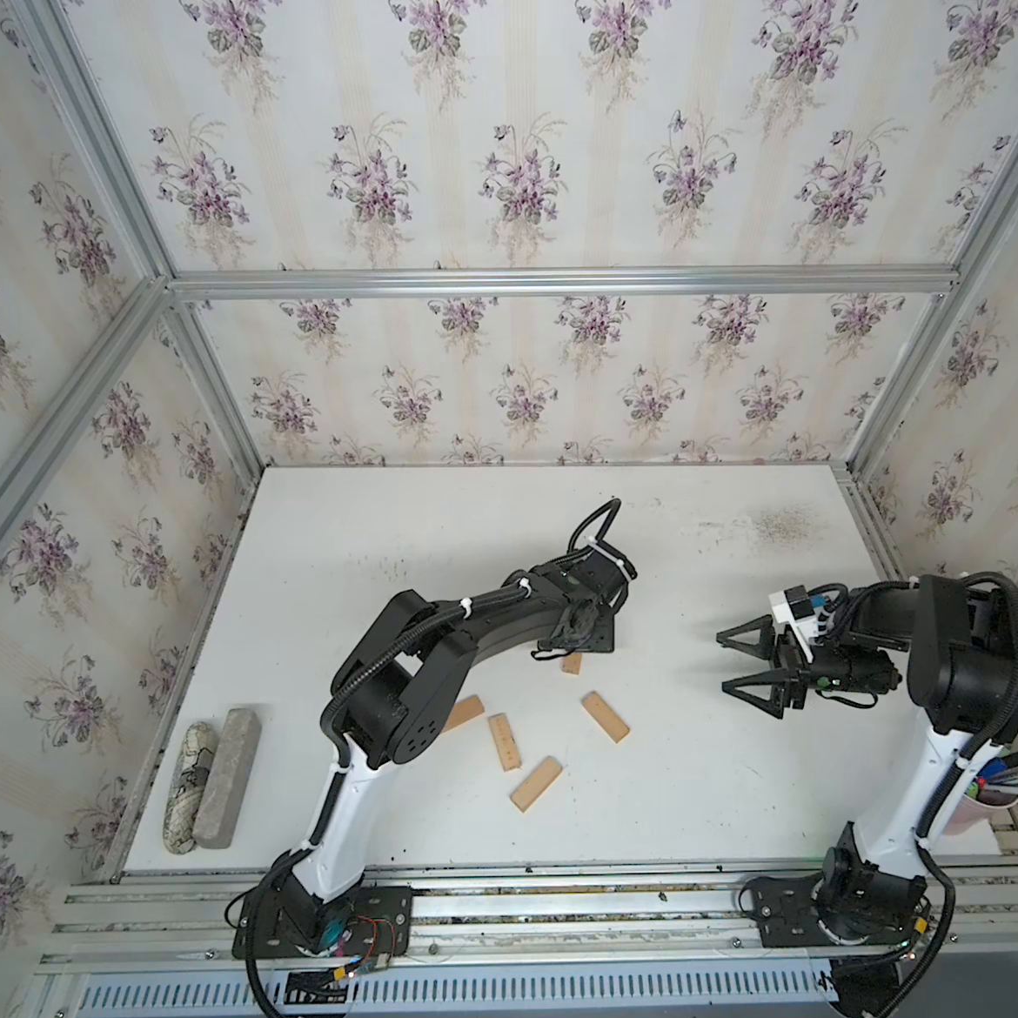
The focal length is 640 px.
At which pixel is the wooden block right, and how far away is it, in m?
(603, 713), 0.913 m
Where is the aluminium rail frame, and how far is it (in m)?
(1001, 918), 0.754 m
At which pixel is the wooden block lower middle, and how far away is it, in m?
(507, 749), 0.873 m
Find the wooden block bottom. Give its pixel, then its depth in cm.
(526, 793), 83.7 cm
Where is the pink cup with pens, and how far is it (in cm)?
(999, 783), 76.8 cm
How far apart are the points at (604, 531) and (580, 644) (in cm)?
15.7
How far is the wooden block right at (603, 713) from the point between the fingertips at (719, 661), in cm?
18.6
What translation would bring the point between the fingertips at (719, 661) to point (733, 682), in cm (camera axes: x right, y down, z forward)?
0.3, 1.5, -5.2
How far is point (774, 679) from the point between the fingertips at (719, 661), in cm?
8.8
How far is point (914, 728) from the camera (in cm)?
59.7
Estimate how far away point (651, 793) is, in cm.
84.4
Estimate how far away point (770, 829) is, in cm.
82.2
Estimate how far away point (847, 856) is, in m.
0.68
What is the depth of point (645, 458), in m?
1.27
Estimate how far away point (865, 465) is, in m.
1.25
